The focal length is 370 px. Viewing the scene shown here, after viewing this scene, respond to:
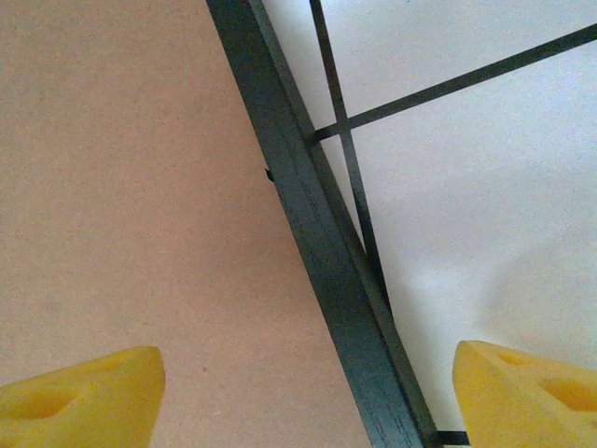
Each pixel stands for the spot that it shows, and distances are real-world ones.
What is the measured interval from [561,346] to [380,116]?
8.1cm

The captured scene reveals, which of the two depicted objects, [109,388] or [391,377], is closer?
[109,388]

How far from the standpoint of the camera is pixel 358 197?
0.12 metres

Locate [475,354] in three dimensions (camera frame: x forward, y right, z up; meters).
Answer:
(0.082, 0.040, -0.028)

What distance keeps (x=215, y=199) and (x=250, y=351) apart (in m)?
0.06

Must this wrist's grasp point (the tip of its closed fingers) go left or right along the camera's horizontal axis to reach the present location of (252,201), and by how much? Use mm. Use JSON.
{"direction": "left", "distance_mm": 19}

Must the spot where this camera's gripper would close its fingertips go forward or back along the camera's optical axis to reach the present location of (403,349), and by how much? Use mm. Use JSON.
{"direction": "forward", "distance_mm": 19}

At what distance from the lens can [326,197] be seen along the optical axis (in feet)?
0.37

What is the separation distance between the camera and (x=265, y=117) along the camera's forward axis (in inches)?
4.79

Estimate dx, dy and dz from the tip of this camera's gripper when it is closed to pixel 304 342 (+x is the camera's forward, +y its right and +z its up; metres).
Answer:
(0.034, 0.000, -0.005)

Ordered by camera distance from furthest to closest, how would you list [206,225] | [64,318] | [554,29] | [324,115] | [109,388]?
[64,318]
[206,225]
[324,115]
[554,29]
[109,388]

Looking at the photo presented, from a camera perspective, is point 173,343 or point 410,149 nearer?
point 410,149

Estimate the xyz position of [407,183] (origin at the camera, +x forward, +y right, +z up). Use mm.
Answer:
(112, 33, 14)

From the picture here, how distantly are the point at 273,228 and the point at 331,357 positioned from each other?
0.160ft

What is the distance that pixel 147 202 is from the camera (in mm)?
162

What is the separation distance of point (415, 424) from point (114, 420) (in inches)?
3.00

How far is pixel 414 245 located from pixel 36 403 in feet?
0.33

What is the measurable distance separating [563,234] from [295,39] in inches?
4.09

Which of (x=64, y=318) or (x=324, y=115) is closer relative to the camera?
(x=324, y=115)

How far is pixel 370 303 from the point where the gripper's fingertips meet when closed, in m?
0.03

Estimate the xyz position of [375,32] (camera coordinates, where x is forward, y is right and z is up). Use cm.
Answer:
(11.7, 2.5, 6.2)

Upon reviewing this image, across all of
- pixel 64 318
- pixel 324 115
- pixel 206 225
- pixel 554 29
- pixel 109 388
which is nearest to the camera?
pixel 109 388

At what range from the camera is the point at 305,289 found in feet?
0.42

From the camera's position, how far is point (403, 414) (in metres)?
0.10

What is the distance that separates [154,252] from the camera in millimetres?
160

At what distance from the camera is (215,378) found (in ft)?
0.47

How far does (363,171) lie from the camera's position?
119 mm
